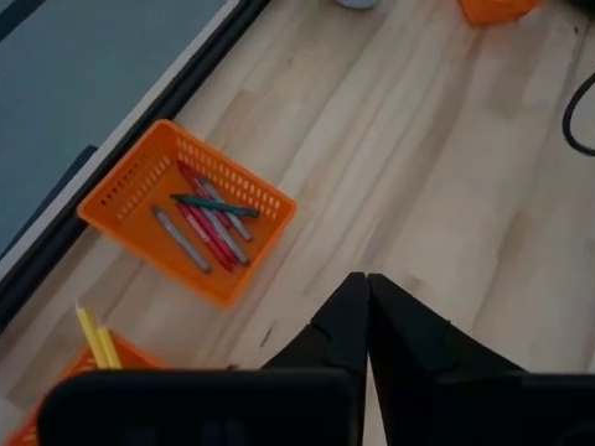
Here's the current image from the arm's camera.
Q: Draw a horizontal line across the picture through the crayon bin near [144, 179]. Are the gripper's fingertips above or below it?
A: Below
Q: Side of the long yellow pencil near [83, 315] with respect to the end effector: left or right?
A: Left
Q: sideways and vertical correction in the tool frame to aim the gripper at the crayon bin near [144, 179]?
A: Left: 19.6 centimeters, down: 3.3 centimeters
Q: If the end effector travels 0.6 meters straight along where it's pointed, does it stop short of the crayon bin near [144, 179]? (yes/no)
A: No
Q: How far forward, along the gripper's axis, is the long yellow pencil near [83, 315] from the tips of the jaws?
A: 15.8 centimeters
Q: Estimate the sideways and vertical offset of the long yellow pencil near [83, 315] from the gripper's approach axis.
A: Left: 19.8 centimeters, down: 10.7 centimeters
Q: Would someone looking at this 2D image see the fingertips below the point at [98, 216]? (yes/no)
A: Yes
